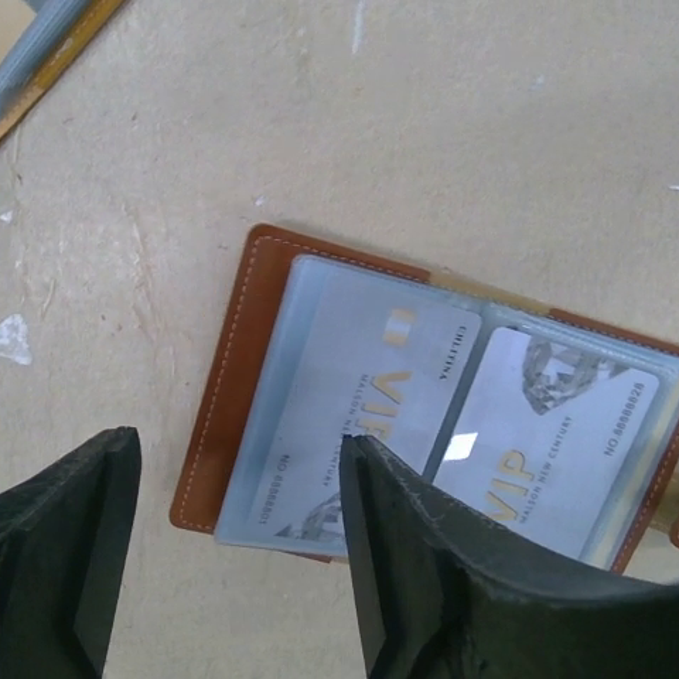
Operator: To push the silvery card at pixel x=555, y=409 away from the silvery-grey credit card at pixel x=372, y=340, should I put my hand on the right or left side of the silvery card at pixel x=555, y=409, as seen from the camera?
Robot: Left
Operator: Moving sideways, through which edge could the silvery card at pixel x=555, y=409 leave the frame after the shorter trip: right or left?
Robot: Right
